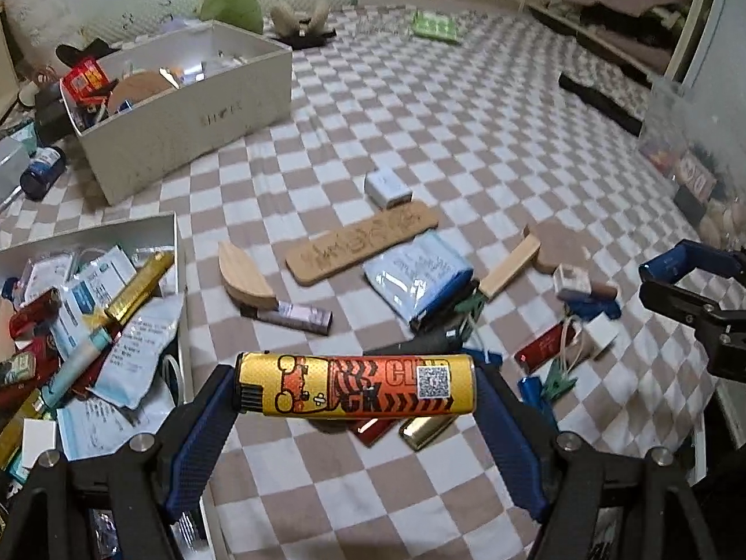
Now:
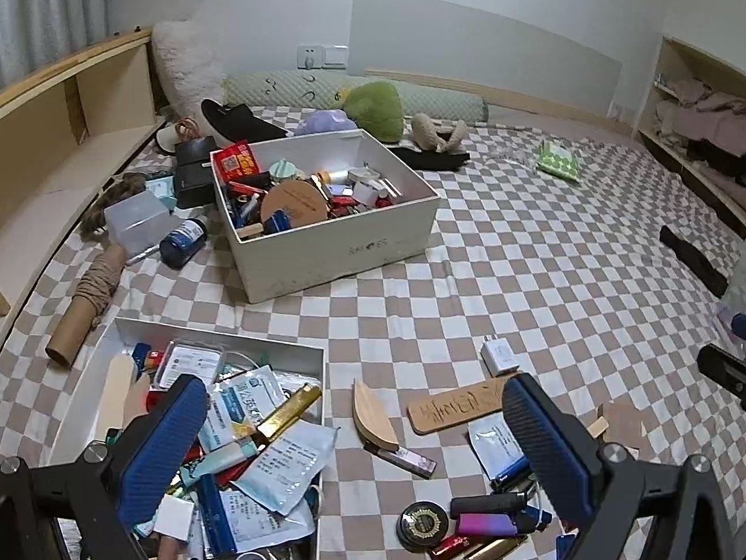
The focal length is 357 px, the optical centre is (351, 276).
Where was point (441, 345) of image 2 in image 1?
[316, 192]
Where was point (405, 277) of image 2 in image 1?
[270, 139]
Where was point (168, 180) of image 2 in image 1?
[29, 126]
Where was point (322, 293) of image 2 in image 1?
[182, 175]
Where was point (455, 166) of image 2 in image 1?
[321, 43]
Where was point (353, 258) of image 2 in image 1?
[208, 130]
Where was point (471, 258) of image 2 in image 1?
[343, 111]
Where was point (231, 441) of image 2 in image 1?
[86, 338]
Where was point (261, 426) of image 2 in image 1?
[110, 310]
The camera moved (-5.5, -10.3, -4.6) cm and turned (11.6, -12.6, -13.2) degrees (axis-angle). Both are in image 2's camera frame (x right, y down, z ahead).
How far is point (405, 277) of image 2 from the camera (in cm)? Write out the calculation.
Same point in image 1: (270, 139)
Lens distortion: too large to triangulate
Estimated depth ≈ 54.9 cm
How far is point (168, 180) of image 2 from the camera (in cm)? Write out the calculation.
Same point in image 1: (29, 126)
Lens distortion: too large to triangulate
Estimated depth ≈ 62.3 cm
